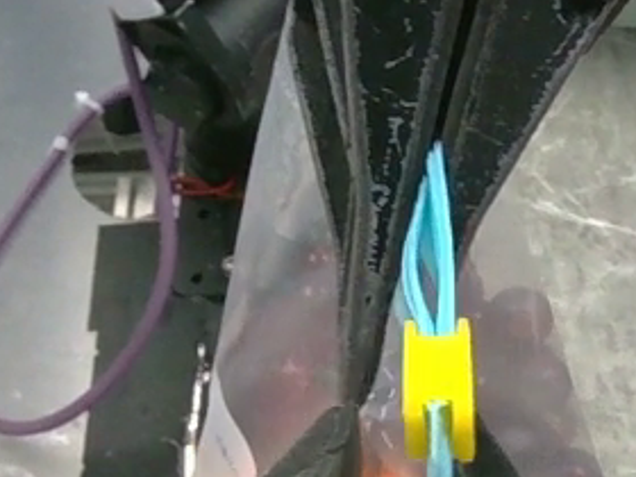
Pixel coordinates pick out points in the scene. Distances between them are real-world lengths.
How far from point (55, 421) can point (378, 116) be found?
36.6 cm

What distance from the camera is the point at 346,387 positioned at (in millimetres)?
168

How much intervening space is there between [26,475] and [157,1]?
0.803 feet

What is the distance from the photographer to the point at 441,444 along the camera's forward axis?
0.118 meters

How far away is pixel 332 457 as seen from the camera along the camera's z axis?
0.120m

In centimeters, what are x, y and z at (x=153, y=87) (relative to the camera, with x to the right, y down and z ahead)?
(-7.8, -7.2, 49.7)

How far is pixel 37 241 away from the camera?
1.896ft

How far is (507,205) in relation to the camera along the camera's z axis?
1.821 ft

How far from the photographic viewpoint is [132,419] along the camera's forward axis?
0.516 metres

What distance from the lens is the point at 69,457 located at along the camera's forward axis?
1.680 ft

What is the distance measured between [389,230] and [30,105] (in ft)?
1.684

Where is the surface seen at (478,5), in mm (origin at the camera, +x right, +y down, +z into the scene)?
(23, -33, 140)

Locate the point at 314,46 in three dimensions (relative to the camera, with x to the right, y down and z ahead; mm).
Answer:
(0, -36, 191)

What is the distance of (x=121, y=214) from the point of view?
1.896 ft

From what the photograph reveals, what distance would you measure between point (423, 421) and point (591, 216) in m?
0.448

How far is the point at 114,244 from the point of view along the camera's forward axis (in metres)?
0.570
